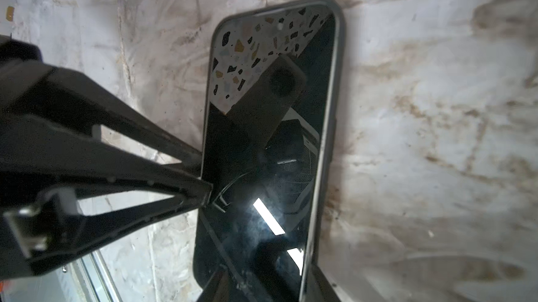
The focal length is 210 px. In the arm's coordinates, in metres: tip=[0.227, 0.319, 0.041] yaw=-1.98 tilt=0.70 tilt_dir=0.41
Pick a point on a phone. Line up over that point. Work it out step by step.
Phone: at (276, 48)
Where the gripper would land: (277, 265)
Error right in the image ≈ 0.000 m
Error up in the image ≈ 0.101 m
Image right, in the arm's axes = (cos(yaw), sin(yaw)) = (cos(-1.98), sin(-1.98)) = (-0.398, -0.917)
Image up, in the arm's axes = (-sin(yaw), cos(yaw)) = (0.917, -0.398)
Move = error right × image right + error up × image up = 0.000 × (-0.398, -0.917) + 0.101 × (0.917, -0.398) = (0.093, -0.040) m
Target = tip + move = (0.227, 0.319) + (0.093, -0.040) = (0.320, 0.279) m
Length of the move = √(0.093² + (-0.040)²) = 0.101 m
Lined up before moving (within 0.02 m)? 0.101 ≥ 0.02, so no
